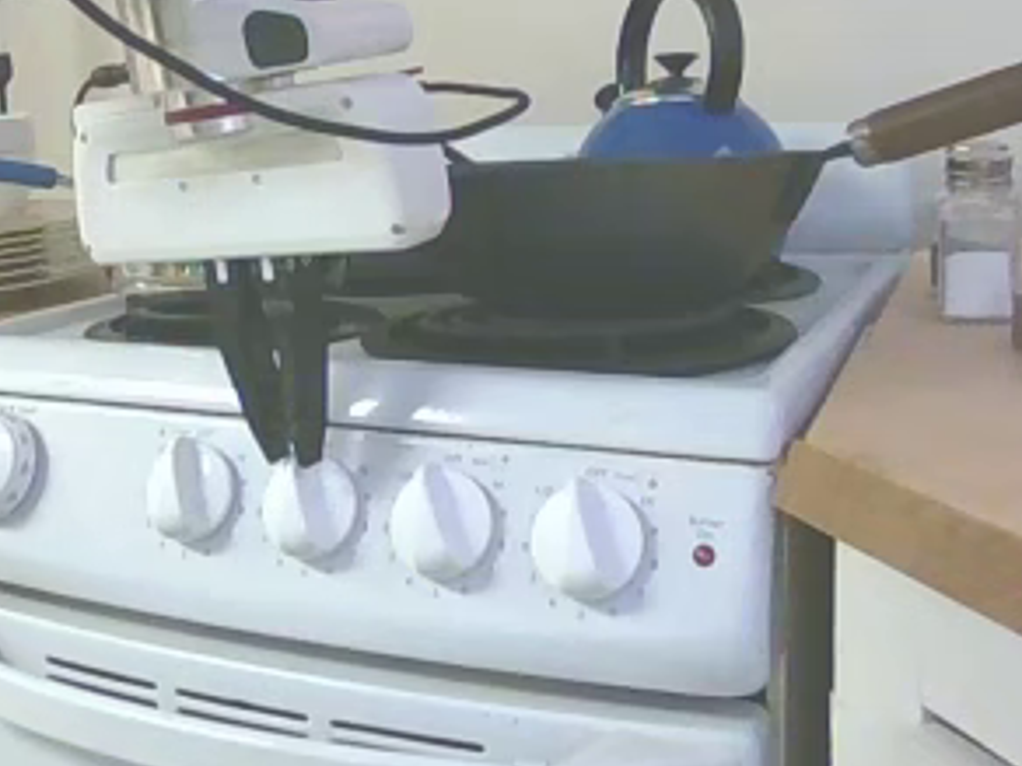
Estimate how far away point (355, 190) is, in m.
0.577
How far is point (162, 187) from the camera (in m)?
0.644
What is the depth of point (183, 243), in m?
0.642
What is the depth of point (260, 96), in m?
0.584
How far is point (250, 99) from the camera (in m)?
0.603
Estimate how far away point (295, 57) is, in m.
0.564
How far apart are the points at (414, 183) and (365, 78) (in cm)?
4.7
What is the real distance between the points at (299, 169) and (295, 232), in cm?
2.8
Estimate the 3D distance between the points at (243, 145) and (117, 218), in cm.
8.9
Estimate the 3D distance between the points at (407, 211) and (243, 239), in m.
0.091
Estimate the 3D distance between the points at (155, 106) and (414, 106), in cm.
13.1
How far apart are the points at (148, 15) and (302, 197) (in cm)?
10.2
